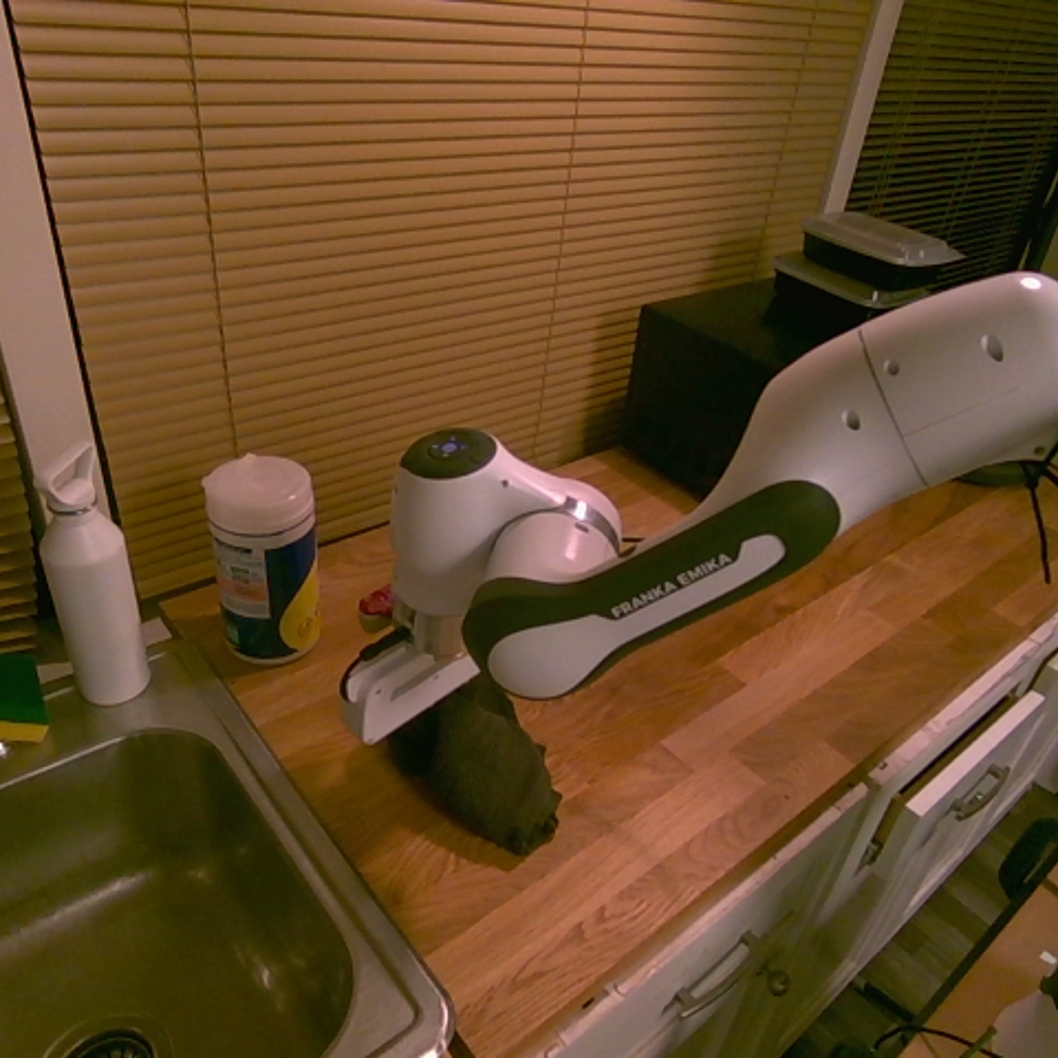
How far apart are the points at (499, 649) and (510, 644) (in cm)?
0.9
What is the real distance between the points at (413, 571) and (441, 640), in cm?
6.9
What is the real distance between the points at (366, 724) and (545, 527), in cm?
23.5
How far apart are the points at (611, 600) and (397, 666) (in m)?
0.23
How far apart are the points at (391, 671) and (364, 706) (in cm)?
3.7
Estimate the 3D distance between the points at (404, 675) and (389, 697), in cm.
2.3
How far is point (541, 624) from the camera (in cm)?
56.7
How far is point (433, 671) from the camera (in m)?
0.75
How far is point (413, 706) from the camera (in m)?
0.76
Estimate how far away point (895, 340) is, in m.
0.51
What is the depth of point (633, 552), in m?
0.56
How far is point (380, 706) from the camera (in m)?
0.72
